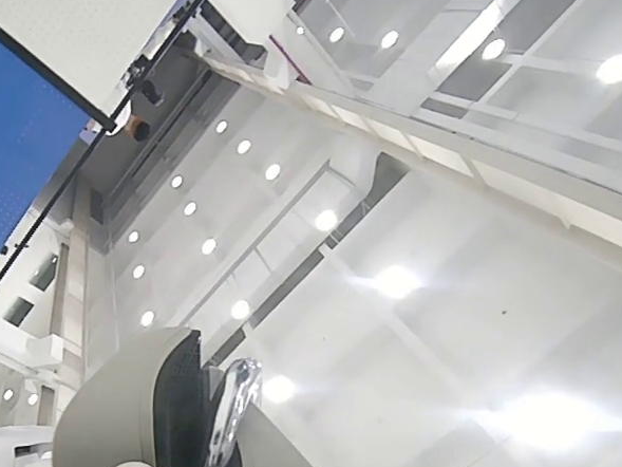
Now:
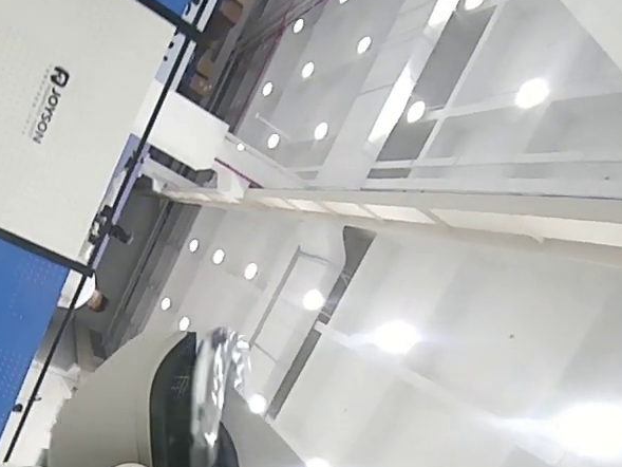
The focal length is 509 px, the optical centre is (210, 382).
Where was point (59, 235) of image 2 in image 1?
[87, 75]
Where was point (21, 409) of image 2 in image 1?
[8, 253]
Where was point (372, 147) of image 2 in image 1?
[436, 74]
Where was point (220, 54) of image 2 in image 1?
out of view
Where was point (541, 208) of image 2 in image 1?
[580, 193]
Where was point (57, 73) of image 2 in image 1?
out of view
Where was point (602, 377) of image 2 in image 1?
[573, 375]
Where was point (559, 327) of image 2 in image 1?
[552, 316]
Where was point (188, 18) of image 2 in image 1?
out of view
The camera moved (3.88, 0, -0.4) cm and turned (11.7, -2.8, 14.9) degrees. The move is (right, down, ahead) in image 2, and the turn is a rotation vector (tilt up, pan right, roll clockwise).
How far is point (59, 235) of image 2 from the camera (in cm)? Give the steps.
Same point in image 1: (87, 75)
Lens distortion: too large to triangulate
Depth ≈ 323.0 cm
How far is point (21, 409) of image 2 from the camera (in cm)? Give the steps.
Same point in image 1: (8, 253)
Lens distortion: small
Corrected for the turn = (8, 253) rotated by (-11.7, 2.8, -14.9) degrees = (28, 410)
Disparity in x = 28 − 21 = 7 px, too small to triangulate
Depth ≈ 346.2 cm
